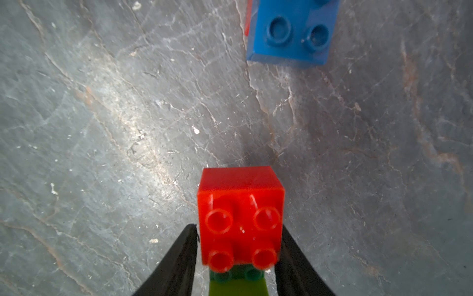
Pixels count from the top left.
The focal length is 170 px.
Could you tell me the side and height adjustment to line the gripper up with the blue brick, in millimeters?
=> Right by 21 millimeters, then up by 97 millimeters
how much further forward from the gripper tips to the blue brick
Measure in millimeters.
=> Around 12 millimeters
